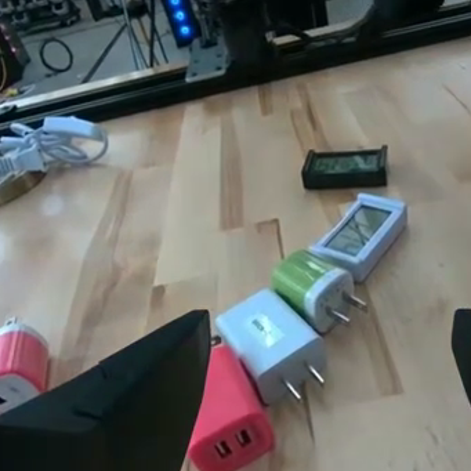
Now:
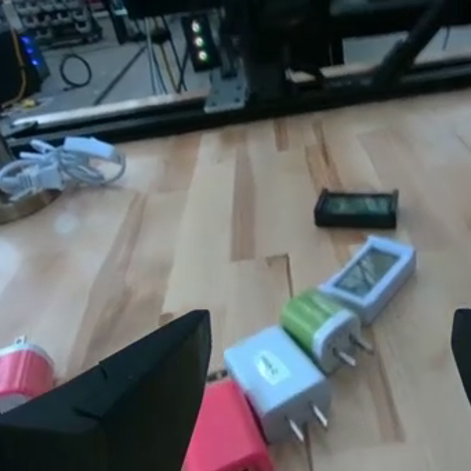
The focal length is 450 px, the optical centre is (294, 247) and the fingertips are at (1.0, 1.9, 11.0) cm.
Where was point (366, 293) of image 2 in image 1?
[358, 250]
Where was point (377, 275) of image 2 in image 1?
[369, 232]
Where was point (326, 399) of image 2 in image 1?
[322, 358]
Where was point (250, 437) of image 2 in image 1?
[246, 399]
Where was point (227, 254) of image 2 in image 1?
[216, 224]
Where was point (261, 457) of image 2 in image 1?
[258, 418]
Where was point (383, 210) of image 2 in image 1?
[372, 167]
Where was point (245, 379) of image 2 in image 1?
[238, 343]
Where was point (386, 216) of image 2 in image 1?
[375, 172]
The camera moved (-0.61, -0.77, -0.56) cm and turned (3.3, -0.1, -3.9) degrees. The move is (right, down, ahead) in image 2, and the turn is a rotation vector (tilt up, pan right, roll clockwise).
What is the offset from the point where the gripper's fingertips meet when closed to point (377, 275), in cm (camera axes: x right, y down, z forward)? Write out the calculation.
Match in image 1: (369, 232)
Lens distortion: small
Without the rotation = (369, 232) rotated by (-3.3, 0.1, 3.9) degrees = (370, 263)
Parallax in y = 263 - 275 = -12 px
Pixels from centre = 263 - 247 = 16 px
Depth = (focal length * move down - pixels from centre * move ahead) / parallax = (450 * (-0.77) - 16 * (-0.56)) / (-12) = (-346.5 - (-8.96)) / (-12) = -337.54 / (-12) = 28.1 cm
Right of the camera = (x - centre x) * depth / focal length = (377 - 294) * 28.1 / 450 = 5.2 cm
Down from the camera = (y - centre y) * depth / focal length = (275 - 247) * 28.1 / 450 = 1.7 cm
Offset = (right, down, depth) - fingertips = (5.2, 1.7, 28.1) - (1.0, 1.9, 11.0) = (4.2, -0.2, 17.1) cm
Between the fingers? no
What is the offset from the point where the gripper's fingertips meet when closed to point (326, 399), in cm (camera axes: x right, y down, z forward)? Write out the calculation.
Match in image 1: (322, 358)
Lens distortion: small, but the point shifts too little to triangulate reliably
Depth ≈ 21.3 cm
Right of the camera = (x - centre x) * depth / focal length = (326 - 294) * 21.3 / 450 = 1.5 cm
Down from the camera = (y - centre y) * depth / focal length = (399 - 247) * 21.3 / 450 = 7.2 cm
Offset = (right, down, depth) - fingertips = (1.5, 7.2, 21.3) - (1.0, 1.9, 11.0) = (0.5, 5.3, 10.3) cm
Between the fingers? no
